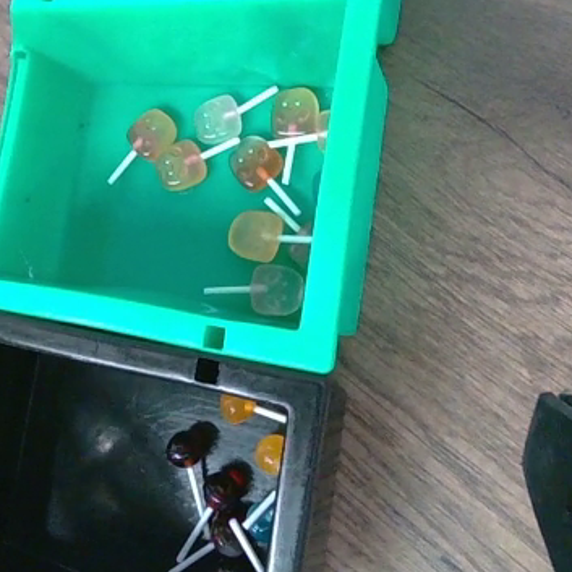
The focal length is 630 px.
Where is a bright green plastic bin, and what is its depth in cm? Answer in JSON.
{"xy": [76, 250], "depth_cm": 29.9}
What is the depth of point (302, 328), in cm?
17.6
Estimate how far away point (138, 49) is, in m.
0.261
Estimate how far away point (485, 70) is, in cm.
24.9
